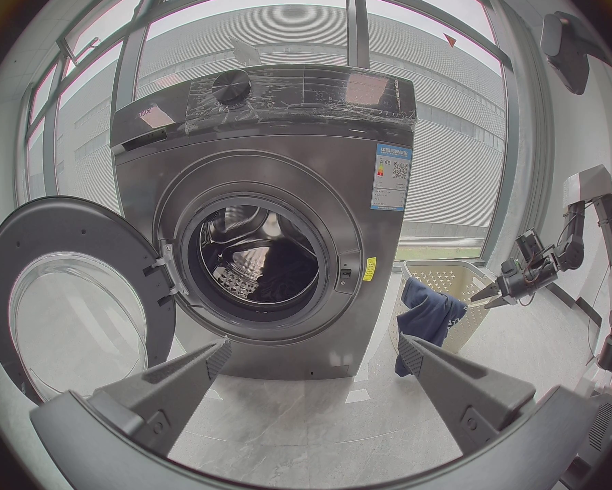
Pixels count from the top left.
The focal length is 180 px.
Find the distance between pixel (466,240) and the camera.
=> Roughly 122.0cm from the viewpoint.
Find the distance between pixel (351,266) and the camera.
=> Roughly 34.5cm from the viewpoint.
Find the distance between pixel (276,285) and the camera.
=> Roughly 52.8cm from the viewpoint.
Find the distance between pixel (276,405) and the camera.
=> Roughly 44.6cm from the viewpoint.
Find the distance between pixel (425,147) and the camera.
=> Roughly 93.2cm from the viewpoint.
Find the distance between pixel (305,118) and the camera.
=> Roughly 23.0cm from the viewpoint.
